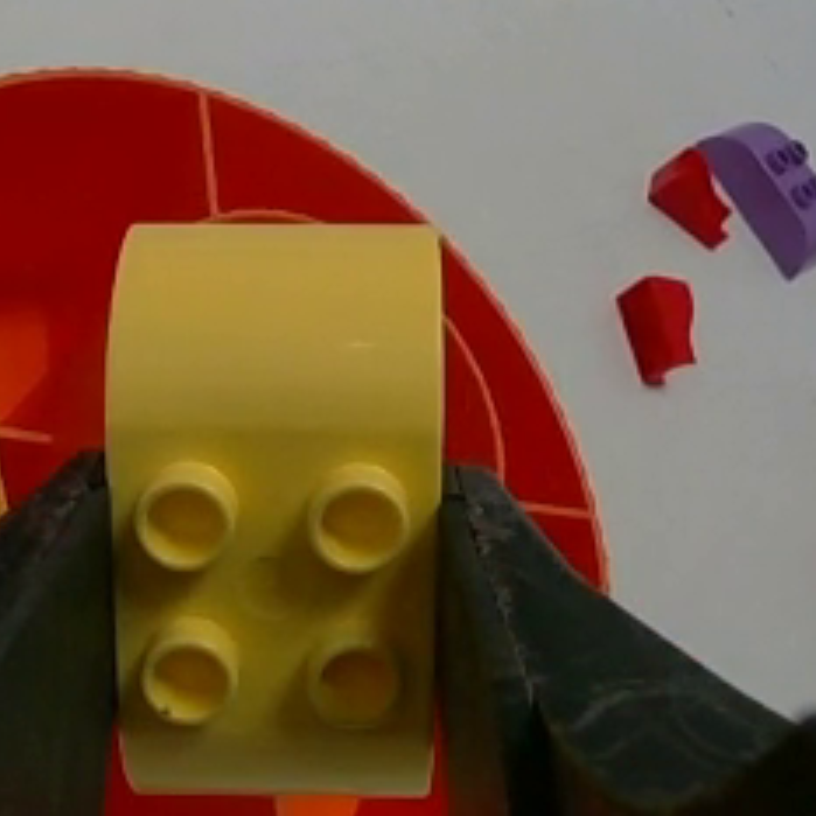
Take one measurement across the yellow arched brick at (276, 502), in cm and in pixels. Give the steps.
True span ≈ 5.9 cm
Endpoints: (276, 225), (276, 793)
Span in pixels = 793 − 225 = 568 px
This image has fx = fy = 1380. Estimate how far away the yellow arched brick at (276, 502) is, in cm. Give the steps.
Distance from the camera = focal length × true span ÷ span in pixels = 1380 × 5.9 ÷ 568 = 14.3 cm
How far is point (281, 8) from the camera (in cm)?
43.0
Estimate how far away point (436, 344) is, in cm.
13.5
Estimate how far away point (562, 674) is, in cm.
8.7
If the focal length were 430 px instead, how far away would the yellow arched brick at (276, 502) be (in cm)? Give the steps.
Distance from the camera = focal length × true span ÷ span in pixels = 430 × 5.9 ÷ 568 = 4.5 cm
